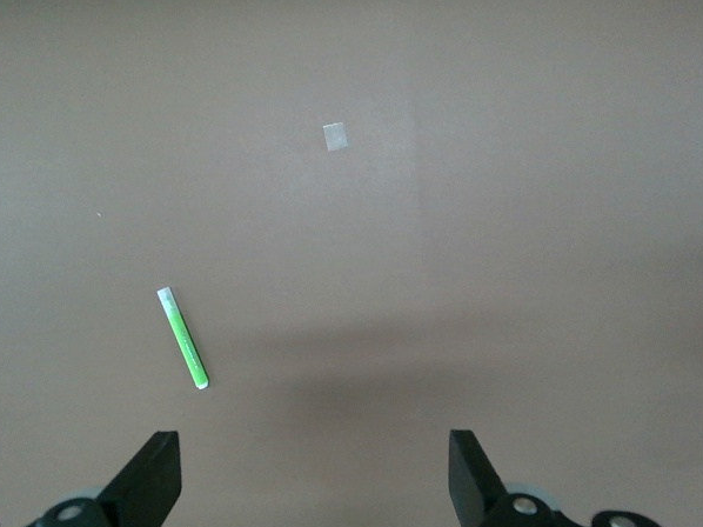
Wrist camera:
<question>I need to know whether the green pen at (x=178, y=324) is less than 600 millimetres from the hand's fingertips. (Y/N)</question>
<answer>Y</answer>
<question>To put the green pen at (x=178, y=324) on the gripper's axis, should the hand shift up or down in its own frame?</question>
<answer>down</answer>
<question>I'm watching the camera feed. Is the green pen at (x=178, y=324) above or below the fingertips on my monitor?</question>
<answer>above</answer>
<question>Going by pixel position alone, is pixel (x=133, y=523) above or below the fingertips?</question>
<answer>below</answer>
